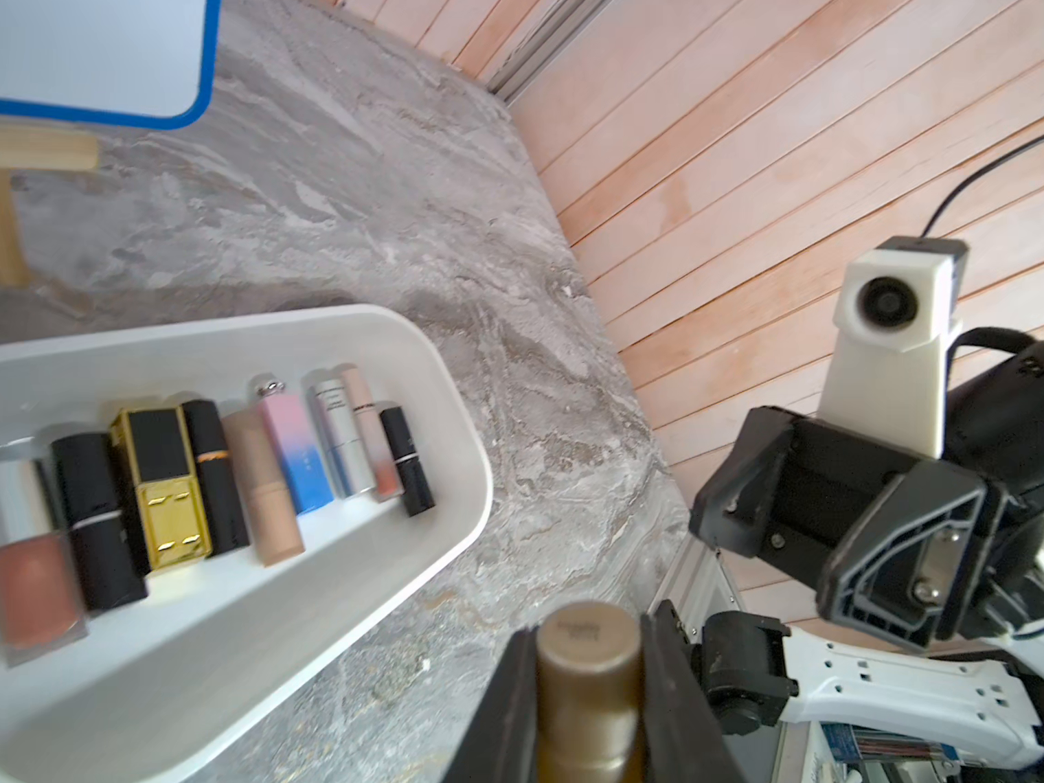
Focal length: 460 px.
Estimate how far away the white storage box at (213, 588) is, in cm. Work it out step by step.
Real size ≈ 16.8 cm
Endpoints: (184, 323), (230, 741)
Size in the image = √((230 - 184)² + (741 - 323)²) = 421 px
Distance from the camera = focal length × real size / size in the image = 460 × 16.8 / 421 = 18.4 cm
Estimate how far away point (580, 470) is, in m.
0.522
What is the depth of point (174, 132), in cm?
30.5
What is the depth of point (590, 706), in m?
0.077
